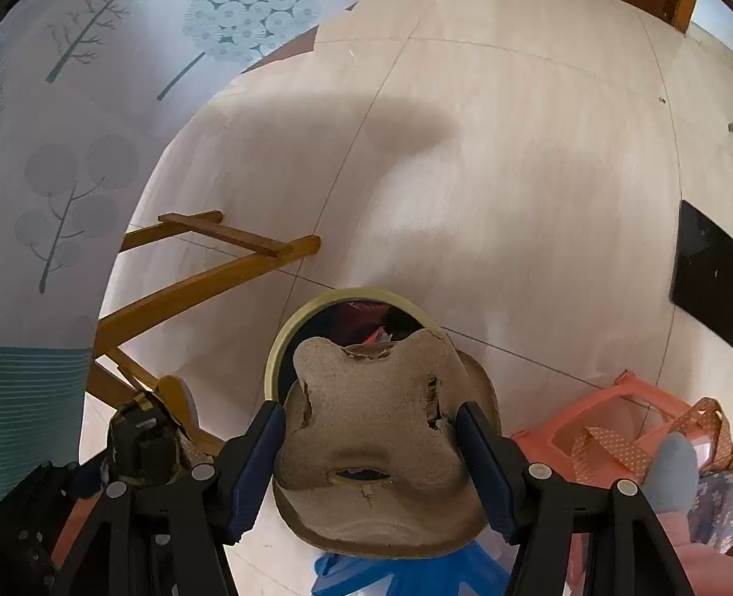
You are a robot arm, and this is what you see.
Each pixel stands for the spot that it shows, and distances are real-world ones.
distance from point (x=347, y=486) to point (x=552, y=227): 69.4 cm
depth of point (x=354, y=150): 78.4 cm
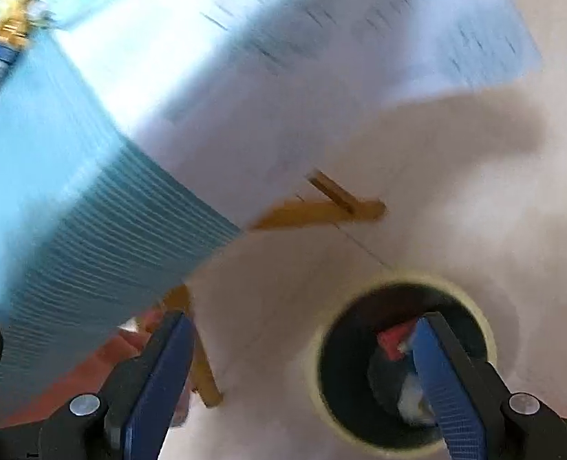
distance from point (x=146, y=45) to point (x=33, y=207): 11.6 cm
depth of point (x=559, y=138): 81.5 cm
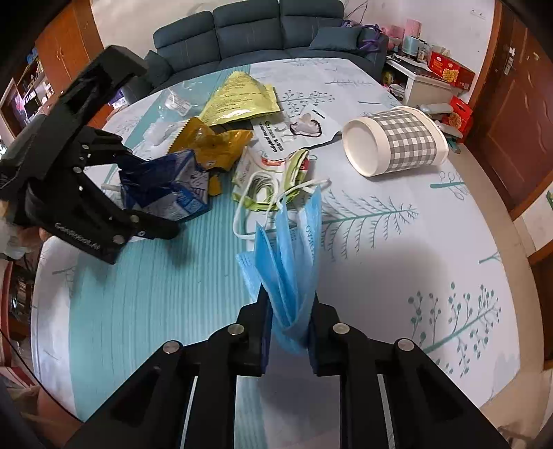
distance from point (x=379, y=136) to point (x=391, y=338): 15.2 cm
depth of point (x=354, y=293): 14.0 cm
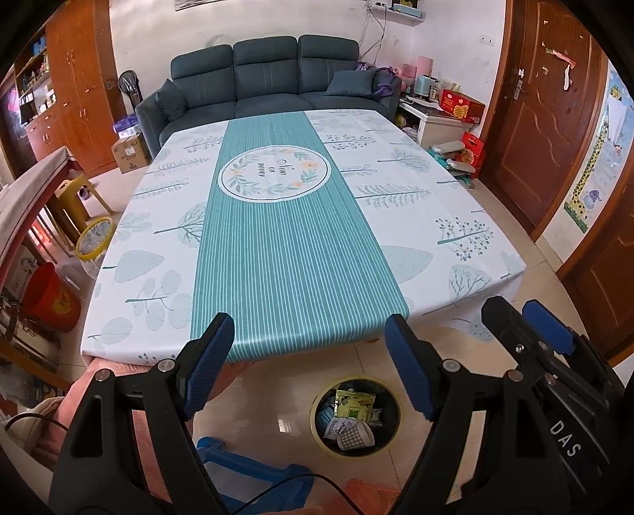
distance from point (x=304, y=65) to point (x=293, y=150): 192.7 cm
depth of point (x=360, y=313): 24.3 cm
